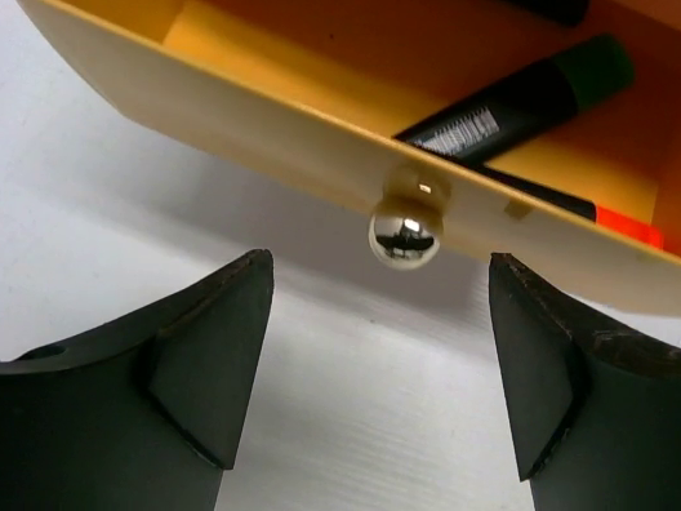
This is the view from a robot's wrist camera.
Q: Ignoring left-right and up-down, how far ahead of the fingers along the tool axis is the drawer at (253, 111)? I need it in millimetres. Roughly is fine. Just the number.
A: 15
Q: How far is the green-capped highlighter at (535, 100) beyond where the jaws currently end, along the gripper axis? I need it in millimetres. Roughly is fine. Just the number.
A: 74
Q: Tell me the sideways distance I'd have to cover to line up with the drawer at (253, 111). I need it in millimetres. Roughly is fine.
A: 30 left
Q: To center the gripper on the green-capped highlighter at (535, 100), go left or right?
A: right
